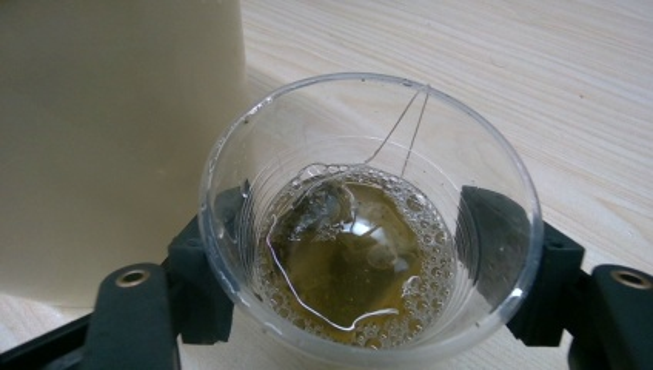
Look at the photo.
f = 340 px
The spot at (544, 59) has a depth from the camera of twenty-five centimetres.
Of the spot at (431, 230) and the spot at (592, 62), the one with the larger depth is the spot at (592, 62).
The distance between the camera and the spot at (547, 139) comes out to twenty-one centimetres.
